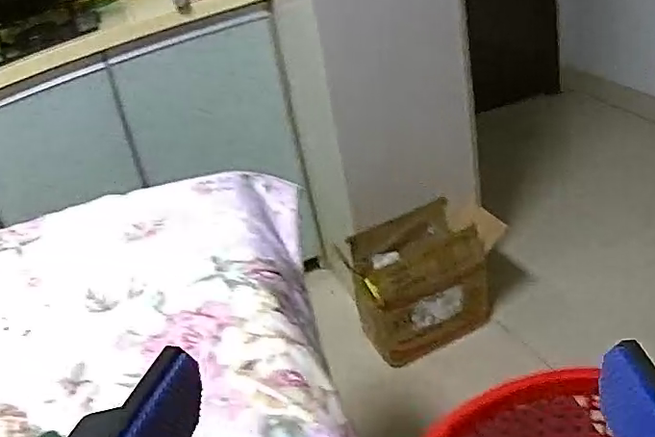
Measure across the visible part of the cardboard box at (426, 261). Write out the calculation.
Real size ≈ 29.8 cm
Edge pixels: (407, 213), (458, 336)
Apparent size = √((458 − 407)² + (336 − 213)²) = 133 px
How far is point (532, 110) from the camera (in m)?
2.387
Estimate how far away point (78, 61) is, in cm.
110.2
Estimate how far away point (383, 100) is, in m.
1.180
